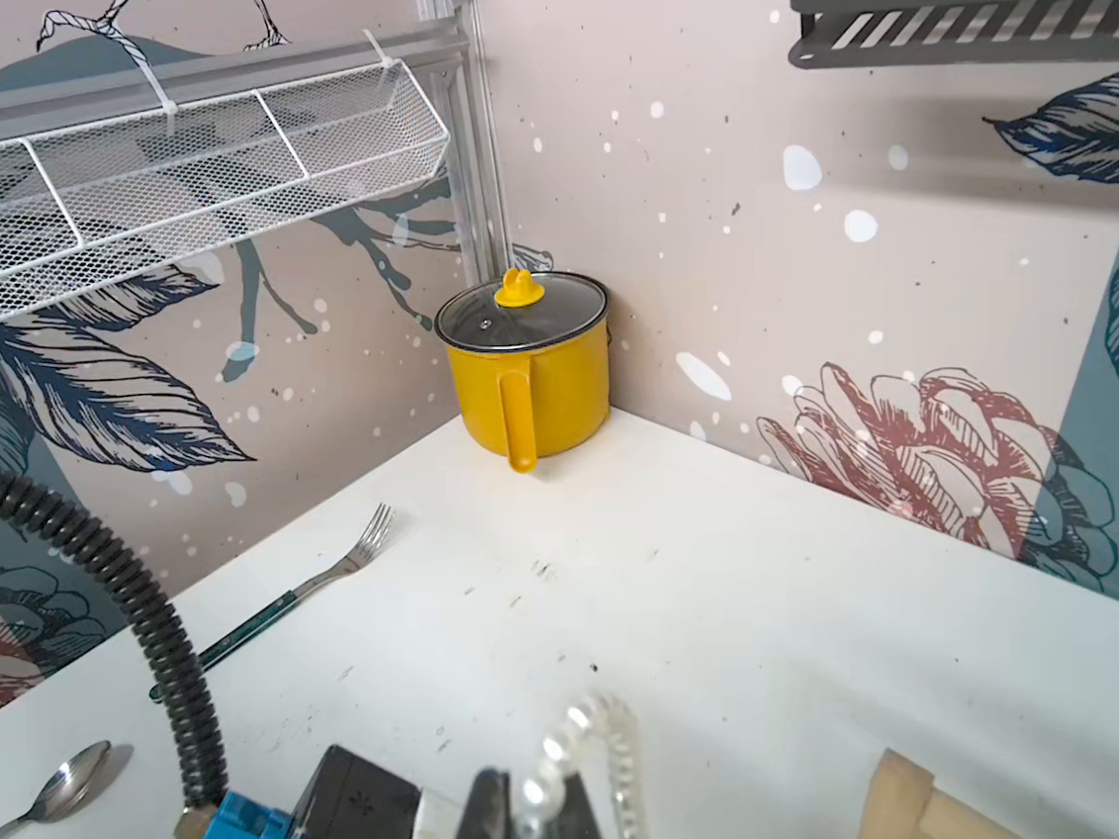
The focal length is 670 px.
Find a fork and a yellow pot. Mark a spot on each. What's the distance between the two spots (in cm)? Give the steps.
Fork: pixel (357, 556), depth ~ 57.6 cm
Yellow pot: pixel (528, 341), depth ~ 58.9 cm
Offset across the image ~ 22.9 cm
Depth offset = 58.9 - 57.6 = 1.3 cm
Straight-line distance = sqrt(offset across the image**2 + depth offset**2) = sqrt(22.9**2 + 1.3**2) = 22.9 cm
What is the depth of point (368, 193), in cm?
57.7
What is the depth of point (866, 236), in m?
0.500
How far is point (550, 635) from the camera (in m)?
0.485
